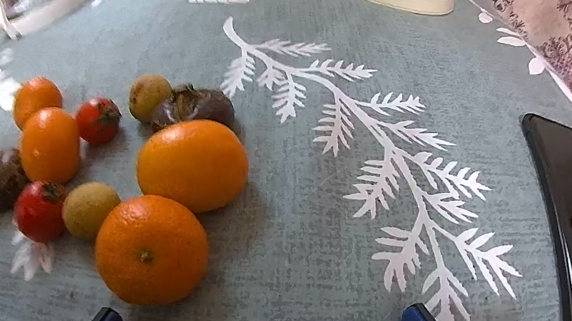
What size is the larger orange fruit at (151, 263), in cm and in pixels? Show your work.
True size ≈ 3.6 cm
Endpoints: (151, 195), (151, 304)
Size in the image = 304 − 195 = 109 px
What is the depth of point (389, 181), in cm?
14.5
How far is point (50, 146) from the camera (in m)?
0.144
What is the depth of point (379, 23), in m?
0.240
